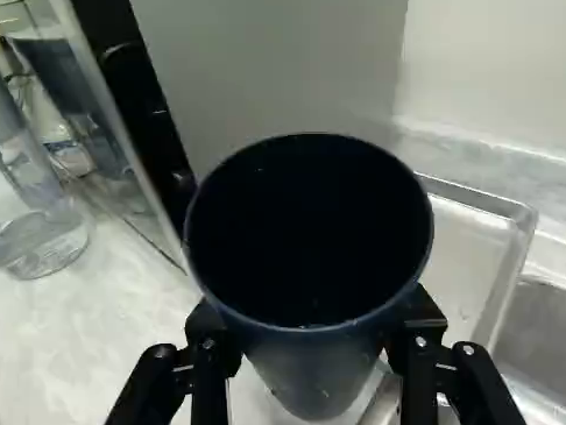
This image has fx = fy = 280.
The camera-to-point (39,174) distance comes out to thirty-six centimetres.
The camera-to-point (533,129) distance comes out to thirty-six centimetres.
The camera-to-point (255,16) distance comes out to twenty centimetres.
